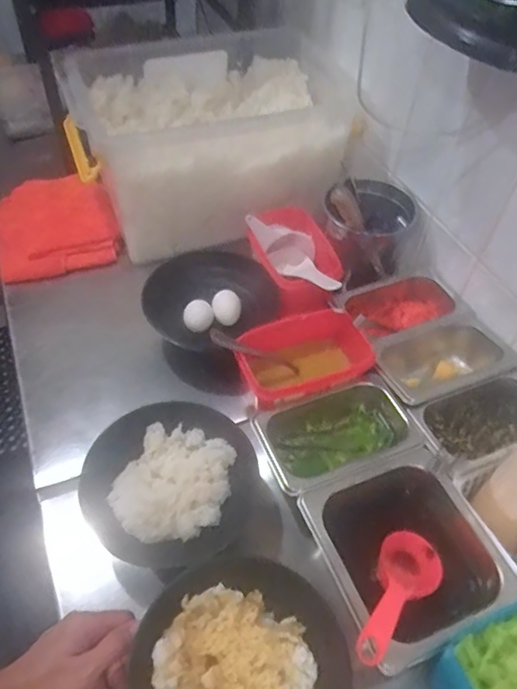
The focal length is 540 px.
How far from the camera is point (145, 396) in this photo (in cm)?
70.7

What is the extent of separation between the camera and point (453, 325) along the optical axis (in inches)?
28.22

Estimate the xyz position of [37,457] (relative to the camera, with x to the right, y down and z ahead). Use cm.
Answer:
(-27.2, 14.0, 65.2)

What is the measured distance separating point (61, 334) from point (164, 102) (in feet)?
1.454

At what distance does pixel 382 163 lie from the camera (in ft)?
2.757

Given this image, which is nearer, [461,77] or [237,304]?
[461,77]

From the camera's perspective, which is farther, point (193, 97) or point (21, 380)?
point (193, 97)

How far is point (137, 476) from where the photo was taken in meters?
0.583

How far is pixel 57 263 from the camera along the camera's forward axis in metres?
0.846

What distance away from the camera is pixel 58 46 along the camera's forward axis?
104.9cm

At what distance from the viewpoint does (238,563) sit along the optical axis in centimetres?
51.1

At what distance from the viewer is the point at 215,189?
0.798m

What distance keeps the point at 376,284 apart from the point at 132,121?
0.502 m

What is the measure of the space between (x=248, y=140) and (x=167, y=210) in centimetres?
16.5

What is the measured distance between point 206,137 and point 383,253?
297 mm

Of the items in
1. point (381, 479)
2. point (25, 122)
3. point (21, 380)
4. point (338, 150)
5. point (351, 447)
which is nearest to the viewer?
point (381, 479)

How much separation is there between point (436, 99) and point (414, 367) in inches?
13.84

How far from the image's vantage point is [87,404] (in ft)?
2.219

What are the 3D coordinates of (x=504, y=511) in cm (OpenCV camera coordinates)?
(25.0, 17.0, 55.6)

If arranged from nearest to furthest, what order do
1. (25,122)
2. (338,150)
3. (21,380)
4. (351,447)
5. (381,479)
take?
(381,479)
(351,447)
(21,380)
(338,150)
(25,122)

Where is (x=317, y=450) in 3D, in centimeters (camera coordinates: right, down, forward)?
(6.9, 12.3, 62.8)

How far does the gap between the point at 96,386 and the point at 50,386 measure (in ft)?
0.213

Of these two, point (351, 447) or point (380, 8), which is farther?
point (380, 8)
